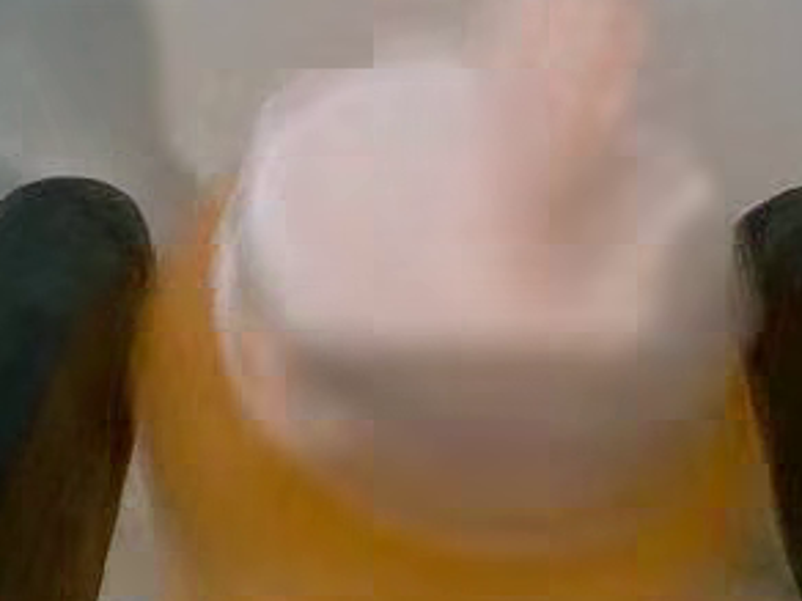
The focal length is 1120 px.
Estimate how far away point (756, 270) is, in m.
0.079
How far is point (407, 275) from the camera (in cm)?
7.3
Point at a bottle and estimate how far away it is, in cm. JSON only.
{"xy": [449, 448], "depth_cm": 7.1}
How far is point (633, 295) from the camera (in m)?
0.076
